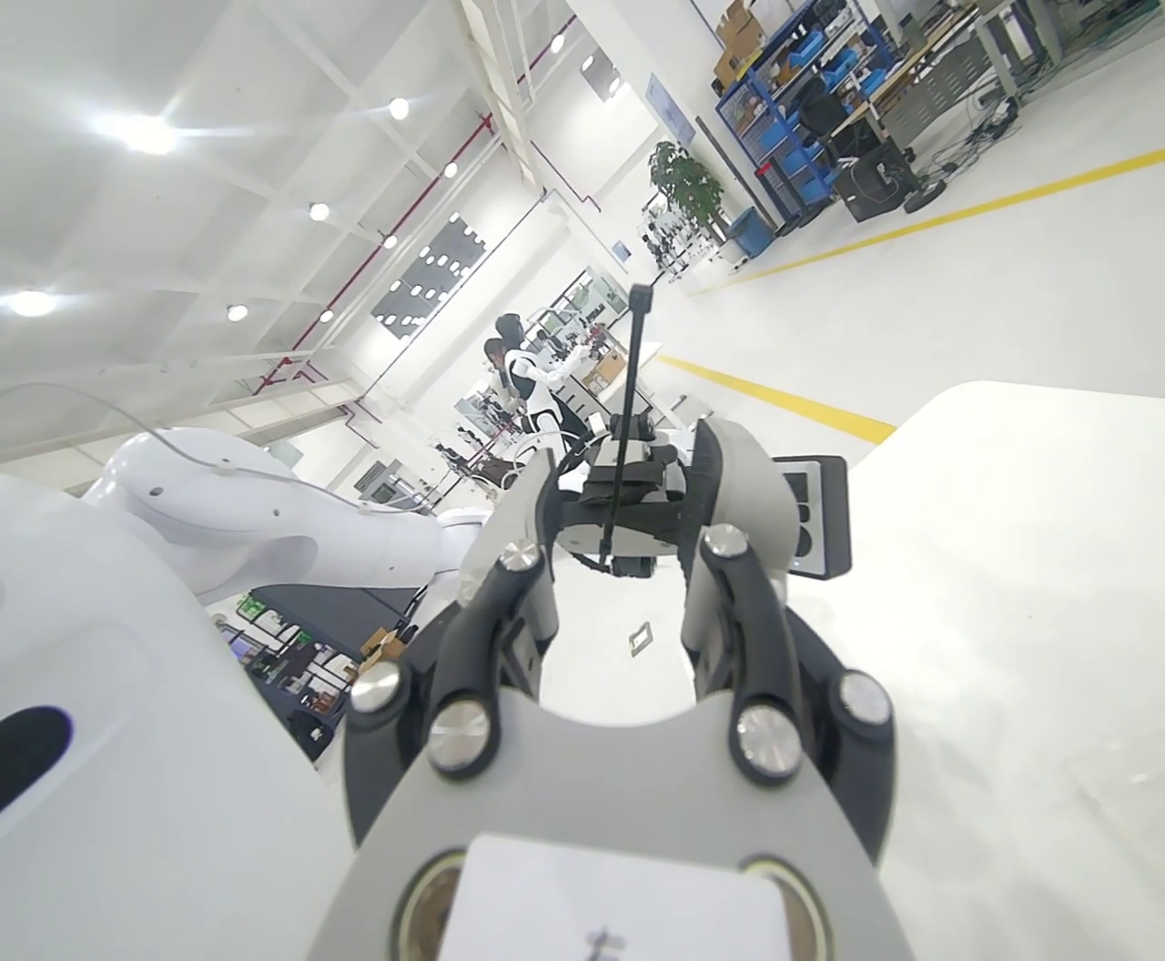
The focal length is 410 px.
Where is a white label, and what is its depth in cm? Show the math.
Location: (583, 896)
Edge pixels: (453, 898), (783, 898)
Apparent size = 783 - 453 = 330 px
Physical size ~ 3.7 cm
Distance from the camera = focal length * physical size / apparent size = 410 * 3.7 / 330 = 4.6 cm
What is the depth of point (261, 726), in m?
0.221
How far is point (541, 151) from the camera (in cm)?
623.8
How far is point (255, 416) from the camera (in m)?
5.544
